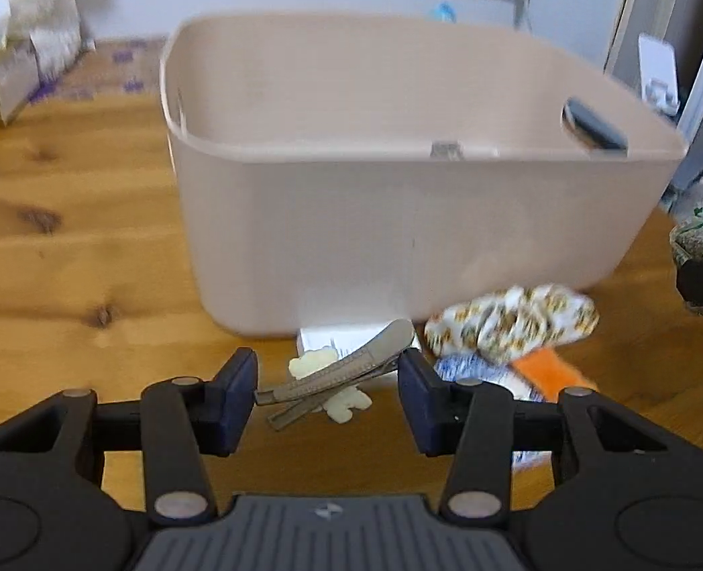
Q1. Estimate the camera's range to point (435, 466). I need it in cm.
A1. I'd estimate 21.9 cm.

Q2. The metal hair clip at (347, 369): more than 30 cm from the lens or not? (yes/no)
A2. no

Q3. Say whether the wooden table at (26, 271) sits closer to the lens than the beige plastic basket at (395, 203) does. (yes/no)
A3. no

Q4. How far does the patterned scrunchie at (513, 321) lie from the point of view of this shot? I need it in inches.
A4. About 8.6 in.

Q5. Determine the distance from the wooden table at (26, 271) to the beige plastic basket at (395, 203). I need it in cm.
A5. It comes to 22.9 cm.

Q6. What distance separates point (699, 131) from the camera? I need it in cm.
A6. Maybe 69.0 cm.

